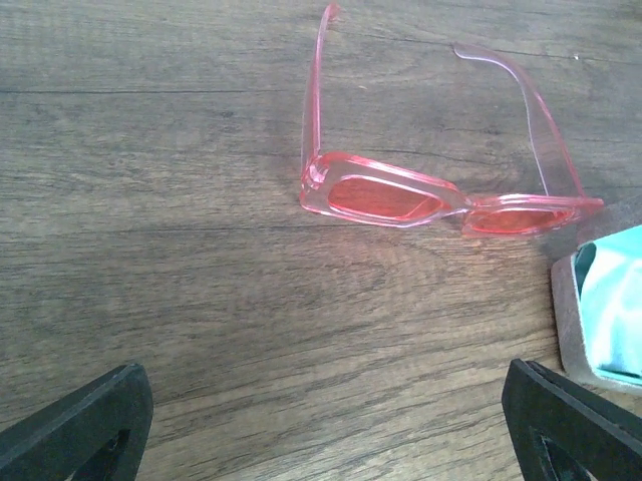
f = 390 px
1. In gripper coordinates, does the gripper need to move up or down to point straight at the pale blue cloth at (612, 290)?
Down.
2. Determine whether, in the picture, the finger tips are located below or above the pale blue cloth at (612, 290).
Below.
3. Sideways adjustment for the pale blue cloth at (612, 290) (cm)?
Right by 14.9 cm.
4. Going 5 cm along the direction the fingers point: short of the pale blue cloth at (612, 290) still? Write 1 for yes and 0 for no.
1
